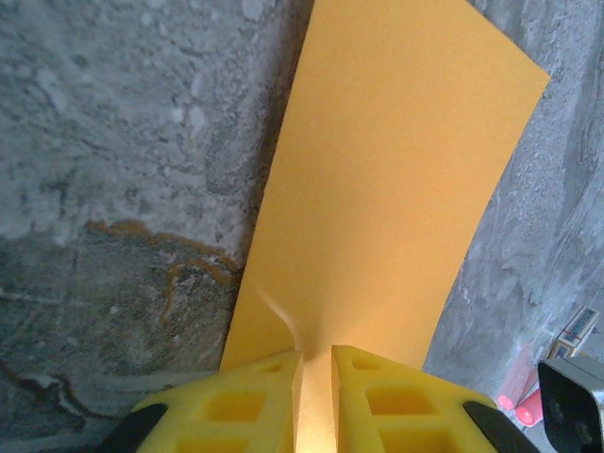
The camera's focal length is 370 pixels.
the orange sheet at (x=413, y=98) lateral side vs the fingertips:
Right.
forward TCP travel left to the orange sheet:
2 cm.
